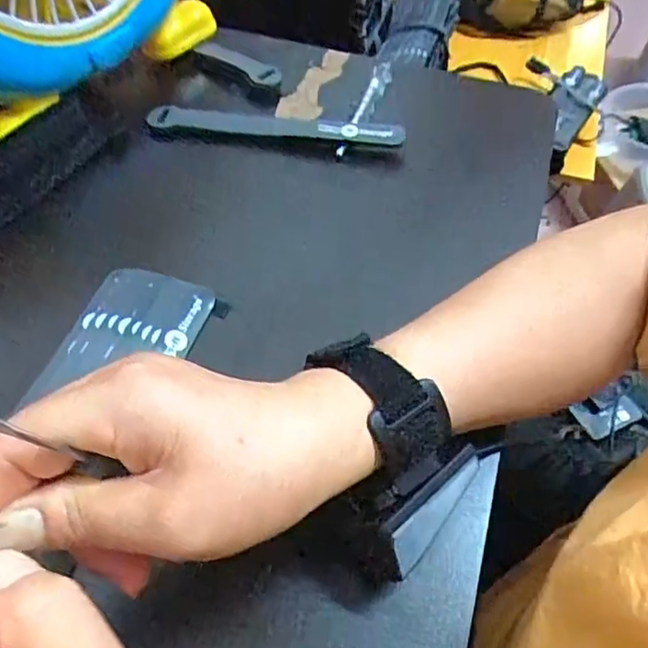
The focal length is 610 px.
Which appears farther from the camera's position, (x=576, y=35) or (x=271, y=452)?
(x=576, y=35)

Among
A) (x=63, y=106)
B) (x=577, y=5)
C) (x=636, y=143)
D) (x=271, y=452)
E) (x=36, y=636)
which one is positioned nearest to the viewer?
(x=36, y=636)

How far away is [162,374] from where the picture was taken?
0.207 meters

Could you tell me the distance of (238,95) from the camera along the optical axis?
0.508 meters

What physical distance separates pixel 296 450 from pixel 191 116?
1.115 ft

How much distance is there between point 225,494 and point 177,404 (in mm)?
33

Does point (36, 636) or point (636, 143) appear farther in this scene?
point (636, 143)

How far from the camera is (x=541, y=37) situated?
3.298ft

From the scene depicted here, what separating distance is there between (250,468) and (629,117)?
1368mm

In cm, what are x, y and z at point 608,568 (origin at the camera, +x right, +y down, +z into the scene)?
(10.4, 9.0, 22.3)

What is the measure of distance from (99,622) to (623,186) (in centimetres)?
123.7

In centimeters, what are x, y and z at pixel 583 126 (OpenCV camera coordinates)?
(34.9, -26.7, 81.9)

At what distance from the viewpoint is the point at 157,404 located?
20.0 centimetres

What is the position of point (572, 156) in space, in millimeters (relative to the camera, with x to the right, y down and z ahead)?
(324, -219, 793)

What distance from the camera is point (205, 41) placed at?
52.2 cm

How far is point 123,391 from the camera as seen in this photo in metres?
0.198

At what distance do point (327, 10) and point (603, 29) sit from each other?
671 millimetres

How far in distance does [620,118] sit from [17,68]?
1216 millimetres

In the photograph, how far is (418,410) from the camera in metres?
0.244

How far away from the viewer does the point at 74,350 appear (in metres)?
0.347

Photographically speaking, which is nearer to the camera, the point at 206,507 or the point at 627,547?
the point at 206,507

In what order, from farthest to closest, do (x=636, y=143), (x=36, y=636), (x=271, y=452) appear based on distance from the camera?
1. (x=636, y=143)
2. (x=271, y=452)
3. (x=36, y=636)

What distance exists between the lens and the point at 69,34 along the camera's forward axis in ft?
1.400
